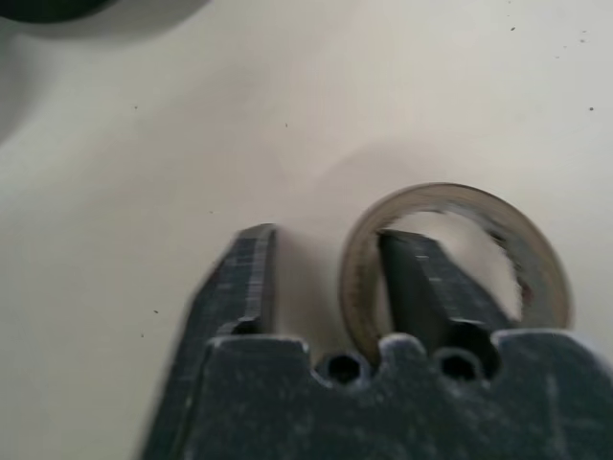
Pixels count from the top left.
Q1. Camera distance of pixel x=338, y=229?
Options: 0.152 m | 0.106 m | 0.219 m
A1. 0.106 m

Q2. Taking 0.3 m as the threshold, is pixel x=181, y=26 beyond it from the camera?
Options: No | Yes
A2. No

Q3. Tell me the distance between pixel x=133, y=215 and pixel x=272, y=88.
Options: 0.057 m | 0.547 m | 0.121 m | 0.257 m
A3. 0.057 m

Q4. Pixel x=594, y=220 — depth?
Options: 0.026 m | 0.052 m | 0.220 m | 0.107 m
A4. 0.107 m

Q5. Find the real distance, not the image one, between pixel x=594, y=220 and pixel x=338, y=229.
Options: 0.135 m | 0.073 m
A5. 0.073 m

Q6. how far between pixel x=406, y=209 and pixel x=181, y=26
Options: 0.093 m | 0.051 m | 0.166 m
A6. 0.093 m

